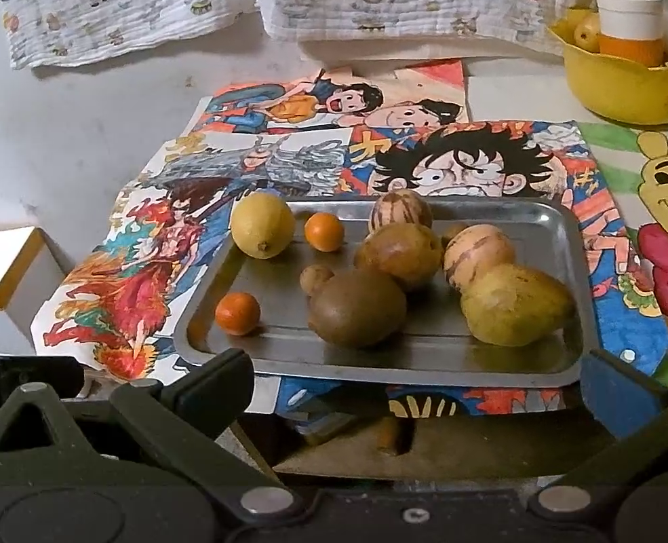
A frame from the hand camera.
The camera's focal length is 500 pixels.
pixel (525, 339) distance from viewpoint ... 30.2 cm.
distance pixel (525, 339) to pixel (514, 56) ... 48.6 cm.
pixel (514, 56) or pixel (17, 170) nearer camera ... Pixel (514, 56).
